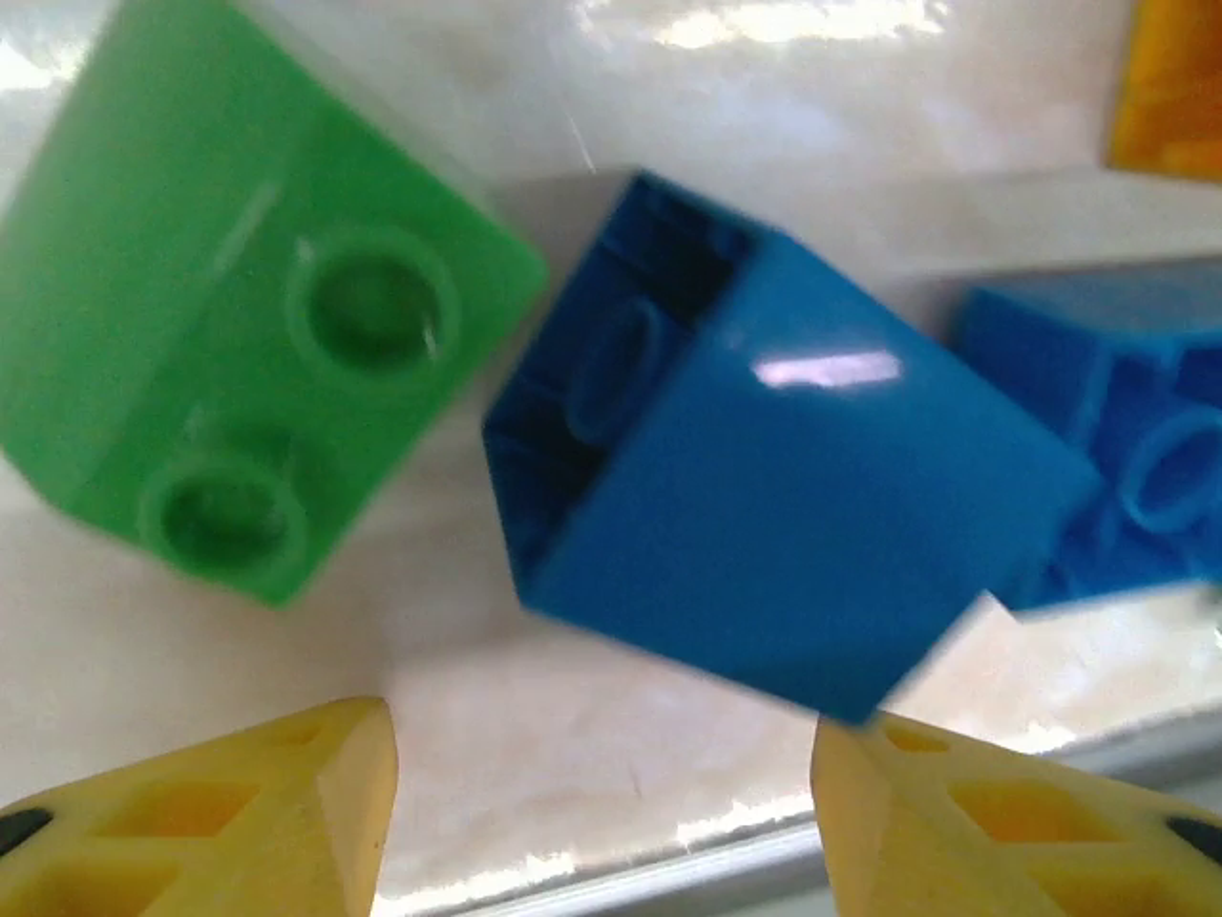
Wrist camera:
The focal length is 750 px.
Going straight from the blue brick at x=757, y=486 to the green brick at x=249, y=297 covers 36 mm.
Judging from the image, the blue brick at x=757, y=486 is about 47 mm long.
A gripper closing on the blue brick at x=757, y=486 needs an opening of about 31 mm.
